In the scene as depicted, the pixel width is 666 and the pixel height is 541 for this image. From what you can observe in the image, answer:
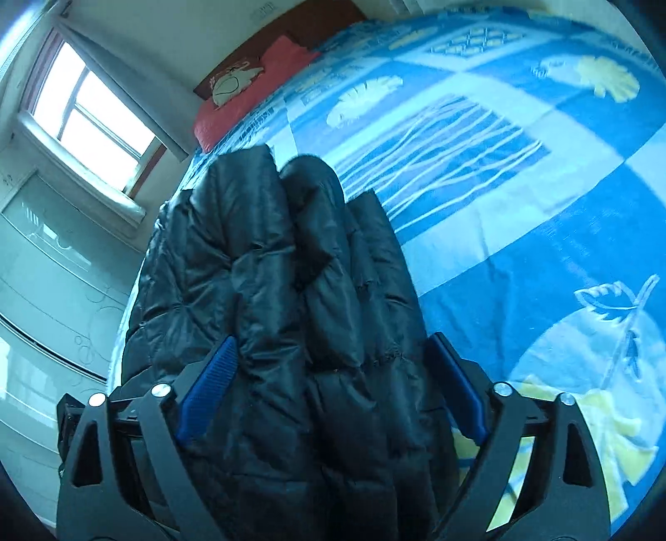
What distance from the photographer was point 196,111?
1.300 meters

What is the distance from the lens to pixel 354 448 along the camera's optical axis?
0.089m

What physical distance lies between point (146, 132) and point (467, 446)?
2.411m

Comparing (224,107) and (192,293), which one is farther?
(224,107)

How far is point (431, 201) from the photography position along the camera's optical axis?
16.2 cm

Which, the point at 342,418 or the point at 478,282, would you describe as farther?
the point at 478,282

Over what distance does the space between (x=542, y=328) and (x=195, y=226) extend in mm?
205

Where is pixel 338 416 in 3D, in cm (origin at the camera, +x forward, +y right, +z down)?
(9.6, 0.2, 6.3)

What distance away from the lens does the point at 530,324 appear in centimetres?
9.3

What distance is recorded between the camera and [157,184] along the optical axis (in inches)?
66.27

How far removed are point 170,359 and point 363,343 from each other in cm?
11.1

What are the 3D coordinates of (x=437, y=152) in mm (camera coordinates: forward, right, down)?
(179, 83, -94)

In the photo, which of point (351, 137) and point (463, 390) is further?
point (351, 137)

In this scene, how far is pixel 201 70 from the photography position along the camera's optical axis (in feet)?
3.748

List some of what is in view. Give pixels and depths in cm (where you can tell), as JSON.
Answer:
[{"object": "jacket", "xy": [271, 250], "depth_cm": 13.4}, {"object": "red pillow", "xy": [242, 96], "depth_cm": 105.1}, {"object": "frosted glass door", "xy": [42, 271]}, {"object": "blanket", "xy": [520, 208], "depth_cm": 11.8}, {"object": "bright window", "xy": [92, 112]}]

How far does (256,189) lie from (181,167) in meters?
2.004

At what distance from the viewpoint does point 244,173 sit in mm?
149

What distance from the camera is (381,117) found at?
10.13 inches
